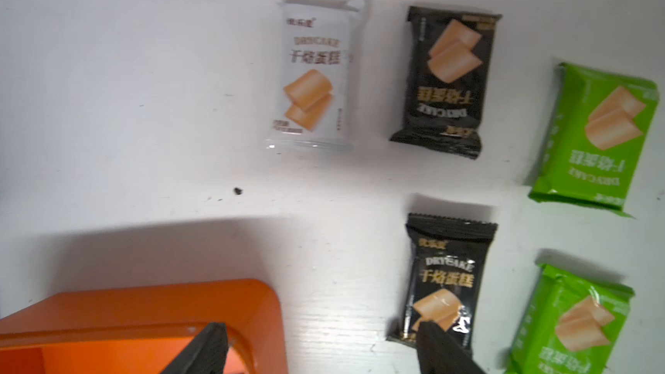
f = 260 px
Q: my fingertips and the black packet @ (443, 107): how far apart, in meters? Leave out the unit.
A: 0.130
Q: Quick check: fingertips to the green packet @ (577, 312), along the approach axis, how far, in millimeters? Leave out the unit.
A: 45
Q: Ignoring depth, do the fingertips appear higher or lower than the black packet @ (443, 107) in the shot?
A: lower
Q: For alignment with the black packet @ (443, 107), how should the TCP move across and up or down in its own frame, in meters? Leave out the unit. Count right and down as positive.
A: [0.071, -0.059]
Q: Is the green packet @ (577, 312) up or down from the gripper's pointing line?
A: down
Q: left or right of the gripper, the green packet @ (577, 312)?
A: right
